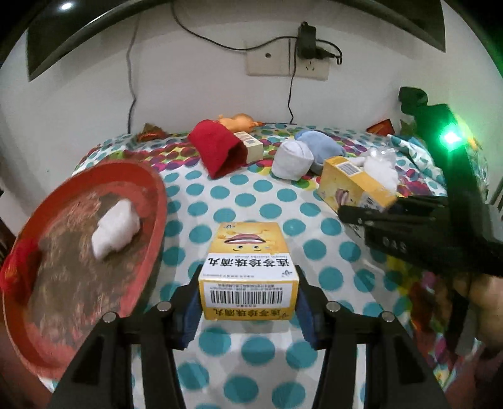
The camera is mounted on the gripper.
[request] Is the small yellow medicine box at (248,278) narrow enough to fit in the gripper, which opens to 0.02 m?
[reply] no
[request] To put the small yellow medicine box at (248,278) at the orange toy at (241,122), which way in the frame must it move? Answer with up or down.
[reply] up
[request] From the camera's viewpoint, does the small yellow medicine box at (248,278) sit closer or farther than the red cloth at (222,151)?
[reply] closer
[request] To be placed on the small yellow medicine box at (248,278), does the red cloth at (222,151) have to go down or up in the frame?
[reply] down
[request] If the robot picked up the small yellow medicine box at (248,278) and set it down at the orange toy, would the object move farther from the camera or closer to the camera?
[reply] farther
